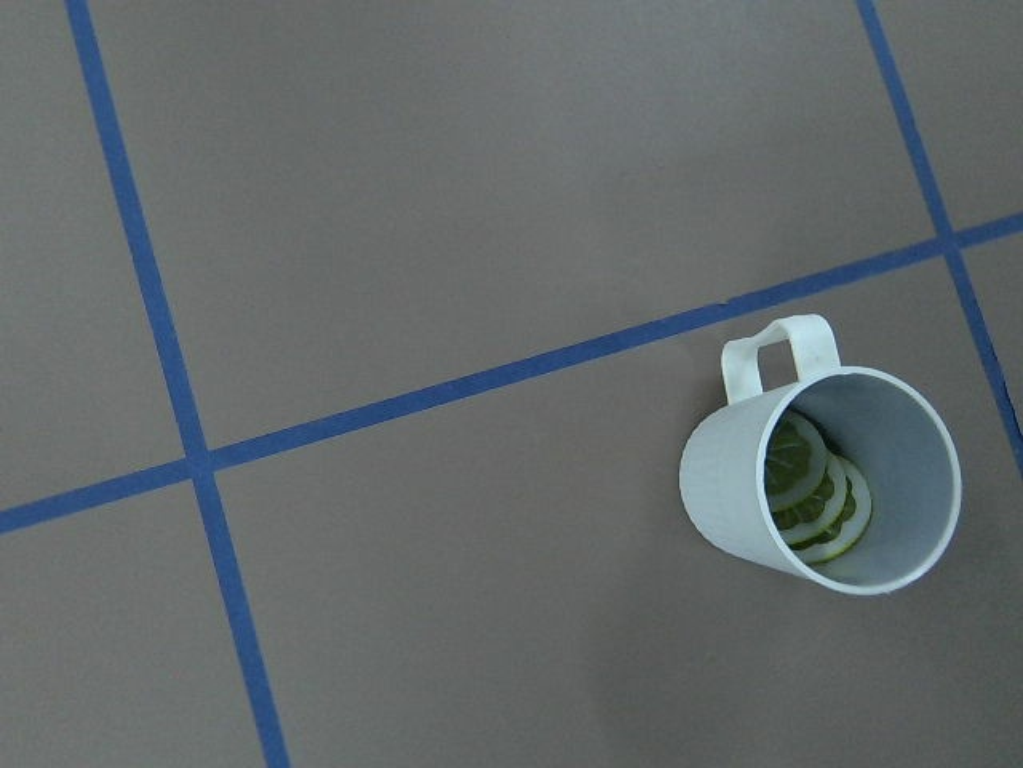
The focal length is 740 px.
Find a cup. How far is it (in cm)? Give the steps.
Location: (883, 424)
Opposite edges: (786, 572), (866, 369)
Apparent span = sqrt((866 - 786)^2 + (572 - 369)^2) = 218 px
True span: about 8.4 cm
Depth = focal length * true span / apparent span = 740 * 8.4 / 218 = 28.5 cm
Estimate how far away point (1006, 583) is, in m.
0.388
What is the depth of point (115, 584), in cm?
33.7
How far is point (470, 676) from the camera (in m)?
0.353
